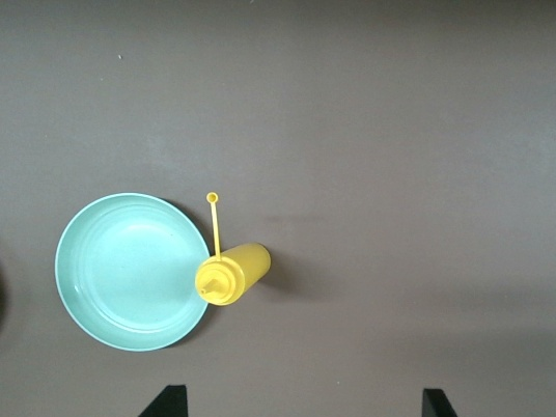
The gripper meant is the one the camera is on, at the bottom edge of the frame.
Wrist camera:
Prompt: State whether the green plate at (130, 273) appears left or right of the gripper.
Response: left

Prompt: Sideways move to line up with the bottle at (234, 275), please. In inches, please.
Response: 3.1 to the left

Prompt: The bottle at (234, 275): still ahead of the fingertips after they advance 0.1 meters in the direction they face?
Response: Yes.

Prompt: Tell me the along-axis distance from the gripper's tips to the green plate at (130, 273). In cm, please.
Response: 35.4

